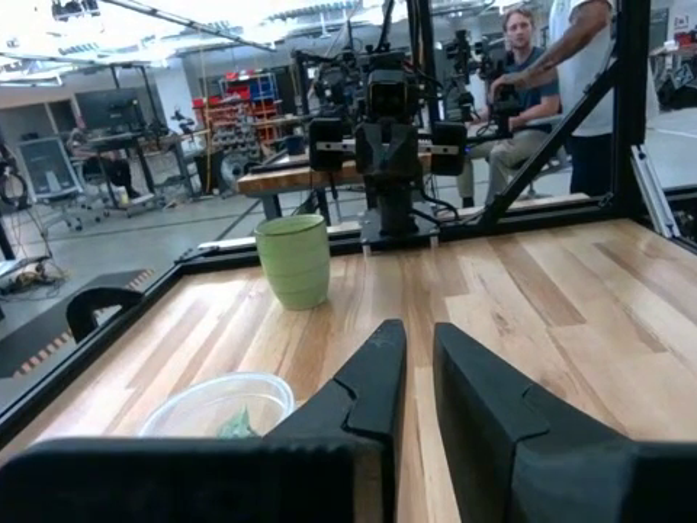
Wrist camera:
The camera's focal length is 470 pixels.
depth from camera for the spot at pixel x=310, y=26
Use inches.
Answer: 169.6 inches
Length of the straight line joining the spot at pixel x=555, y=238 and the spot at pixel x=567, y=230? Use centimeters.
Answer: 4.5 centimeters
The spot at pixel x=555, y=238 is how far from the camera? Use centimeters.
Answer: 66.2 centimeters
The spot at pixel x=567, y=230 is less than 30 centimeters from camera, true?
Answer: no
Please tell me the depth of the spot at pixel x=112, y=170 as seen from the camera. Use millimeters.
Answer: 4752 millimeters
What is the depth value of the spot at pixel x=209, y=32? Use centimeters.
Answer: 431.2 centimeters
